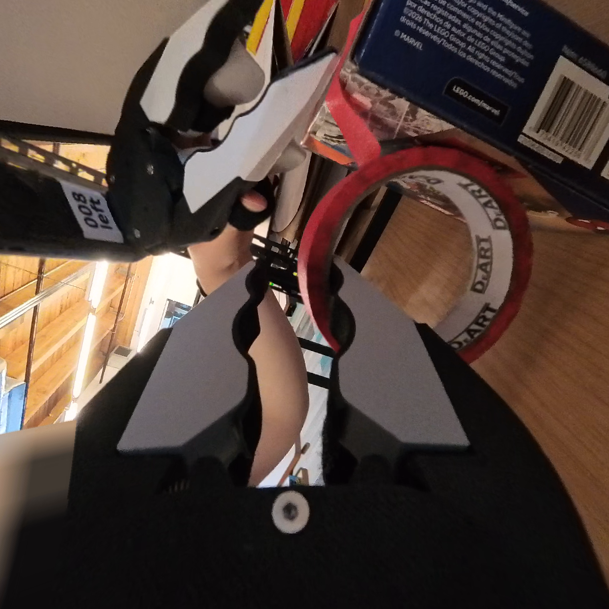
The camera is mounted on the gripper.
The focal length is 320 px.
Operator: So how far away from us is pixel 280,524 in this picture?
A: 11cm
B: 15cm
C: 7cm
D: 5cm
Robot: D: 5cm
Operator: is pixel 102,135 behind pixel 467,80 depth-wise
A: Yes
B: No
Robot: A: Yes
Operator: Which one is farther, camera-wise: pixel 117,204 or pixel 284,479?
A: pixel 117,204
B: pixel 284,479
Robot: B: pixel 284,479
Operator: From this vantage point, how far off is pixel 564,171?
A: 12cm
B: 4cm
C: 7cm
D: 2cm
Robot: A: 12cm
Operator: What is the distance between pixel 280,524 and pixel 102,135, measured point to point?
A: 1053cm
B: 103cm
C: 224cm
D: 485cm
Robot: B: 103cm
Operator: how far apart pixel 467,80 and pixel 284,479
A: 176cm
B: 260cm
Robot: A: 176cm
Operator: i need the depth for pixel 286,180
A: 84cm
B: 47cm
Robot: B: 47cm
